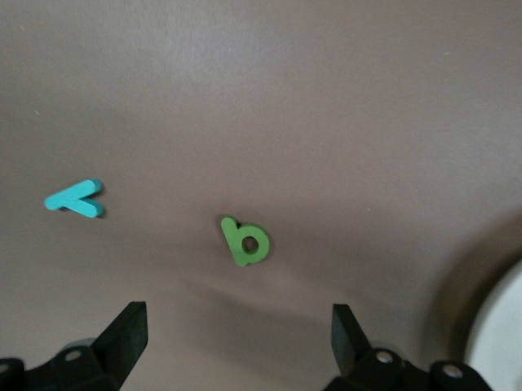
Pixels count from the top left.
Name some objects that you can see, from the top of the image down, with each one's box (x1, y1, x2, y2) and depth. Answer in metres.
1. green letter b: [221, 216, 269, 266], 0.194 m
2. white round object: [466, 262, 522, 391], 0.196 m

